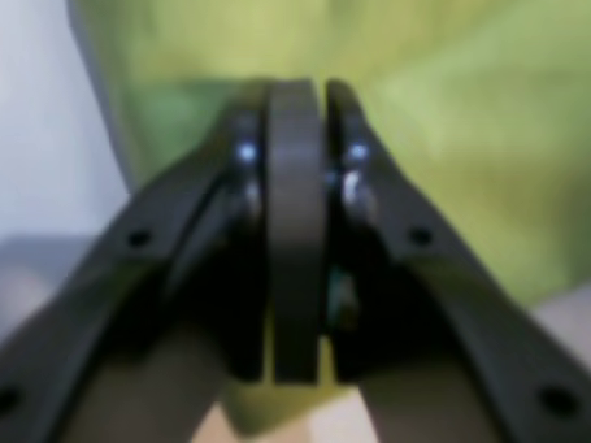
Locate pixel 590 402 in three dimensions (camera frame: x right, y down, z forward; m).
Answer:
(0.026, 0.016, 0.064)

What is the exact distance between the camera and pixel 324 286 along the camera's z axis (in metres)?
0.100

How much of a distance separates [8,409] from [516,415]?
0.045 metres

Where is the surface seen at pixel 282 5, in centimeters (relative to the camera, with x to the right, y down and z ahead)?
(-0.3, -4.3, 13.8)

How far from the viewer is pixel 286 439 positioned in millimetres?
175

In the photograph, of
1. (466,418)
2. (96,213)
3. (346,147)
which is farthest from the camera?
(96,213)

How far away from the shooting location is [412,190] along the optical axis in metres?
0.095

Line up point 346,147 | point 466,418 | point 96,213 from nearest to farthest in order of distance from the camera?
point 466,418, point 346,147, point 96,213

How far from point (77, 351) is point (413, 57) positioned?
102 mm

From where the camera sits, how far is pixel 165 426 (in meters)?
0.089

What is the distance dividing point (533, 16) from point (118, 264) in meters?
0.112

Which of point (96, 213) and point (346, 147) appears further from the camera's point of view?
point (96, 213)

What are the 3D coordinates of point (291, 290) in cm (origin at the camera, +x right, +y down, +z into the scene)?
(-0.1, 0.9, 9.9)

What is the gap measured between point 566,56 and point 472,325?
0.101m

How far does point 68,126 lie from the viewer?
0.151 meters

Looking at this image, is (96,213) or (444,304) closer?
(444,304)

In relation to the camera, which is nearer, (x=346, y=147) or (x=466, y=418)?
(x=466, y=418)

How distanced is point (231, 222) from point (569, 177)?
9.1cm

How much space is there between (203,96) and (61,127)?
3.5 cm

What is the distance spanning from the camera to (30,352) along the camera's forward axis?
0.069m

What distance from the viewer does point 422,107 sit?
14.6 cm

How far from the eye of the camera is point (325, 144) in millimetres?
103

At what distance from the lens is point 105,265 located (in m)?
0.082
